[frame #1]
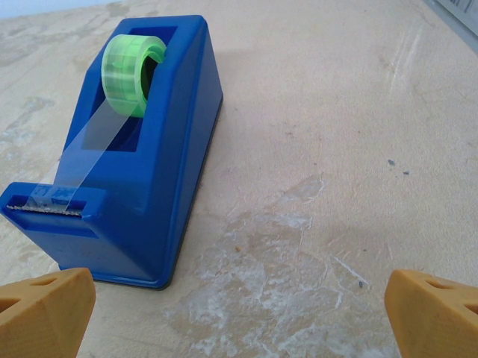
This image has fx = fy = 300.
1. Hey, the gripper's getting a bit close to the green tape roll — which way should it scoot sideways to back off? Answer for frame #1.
right
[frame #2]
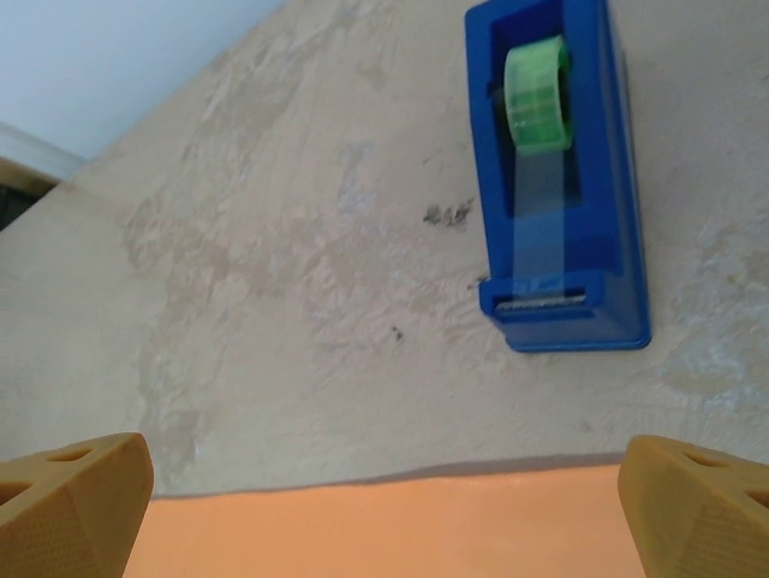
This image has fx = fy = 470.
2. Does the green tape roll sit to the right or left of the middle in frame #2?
right
